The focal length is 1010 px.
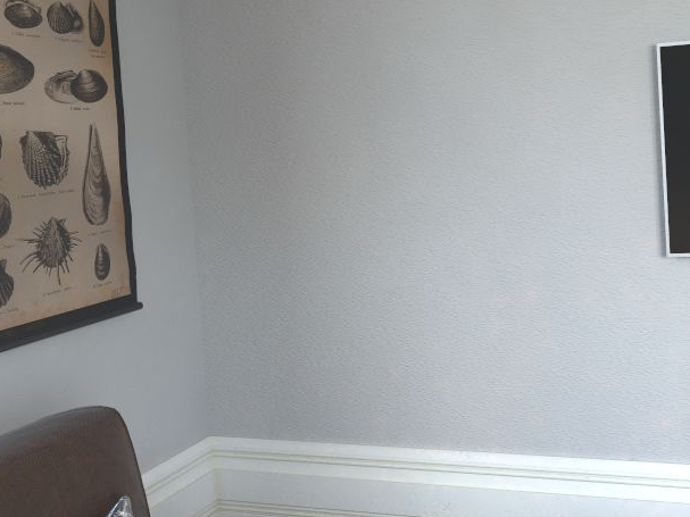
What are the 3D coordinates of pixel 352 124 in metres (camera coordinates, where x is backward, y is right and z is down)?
(-3.22, 0.03, -0.43)

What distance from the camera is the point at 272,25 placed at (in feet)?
10.8

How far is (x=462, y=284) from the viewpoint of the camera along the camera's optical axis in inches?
124

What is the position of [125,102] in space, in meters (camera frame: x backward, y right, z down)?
(-3.16, -0.69, -0.49)

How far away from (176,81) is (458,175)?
1.04 m

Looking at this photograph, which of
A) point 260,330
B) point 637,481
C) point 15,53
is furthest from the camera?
point 260,330

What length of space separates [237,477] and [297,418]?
12.0 inches

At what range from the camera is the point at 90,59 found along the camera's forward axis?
2939 millimetres

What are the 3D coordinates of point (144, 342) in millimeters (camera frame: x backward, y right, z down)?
(-3257, -633, 264)

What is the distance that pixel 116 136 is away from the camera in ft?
10.0

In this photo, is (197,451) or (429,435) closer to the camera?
(429,435)

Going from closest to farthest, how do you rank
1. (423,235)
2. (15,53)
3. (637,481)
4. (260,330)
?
(15,53) → (637,481) → (423,235) → (260,330)

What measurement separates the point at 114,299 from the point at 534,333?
4.17 ft

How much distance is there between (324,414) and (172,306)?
62 cm

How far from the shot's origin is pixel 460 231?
313 centimetres

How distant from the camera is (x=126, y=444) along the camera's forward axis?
2184mm

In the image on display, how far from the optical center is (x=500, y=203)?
306cm

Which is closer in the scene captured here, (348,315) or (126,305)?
(126,305)

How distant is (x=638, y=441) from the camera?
2.99 meters

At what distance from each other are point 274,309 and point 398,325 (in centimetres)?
45

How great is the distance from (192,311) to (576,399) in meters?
1.33

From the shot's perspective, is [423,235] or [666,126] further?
[423,235]

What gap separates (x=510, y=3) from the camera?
2.96 metres
